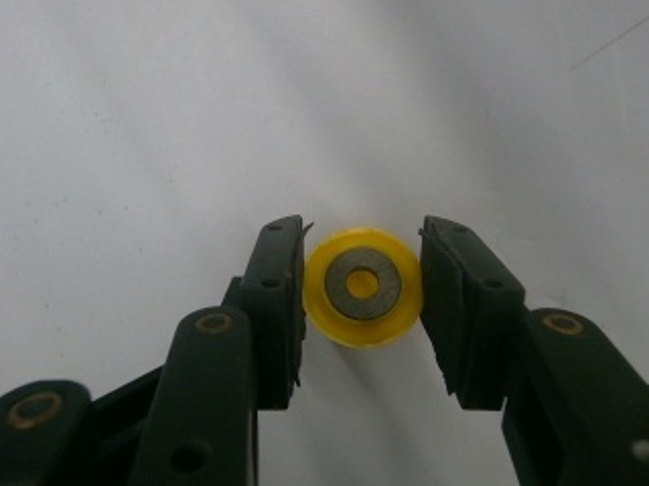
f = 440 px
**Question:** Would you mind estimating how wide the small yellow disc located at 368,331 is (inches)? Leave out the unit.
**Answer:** 0.9

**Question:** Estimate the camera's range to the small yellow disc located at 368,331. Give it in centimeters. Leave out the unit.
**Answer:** 8.9

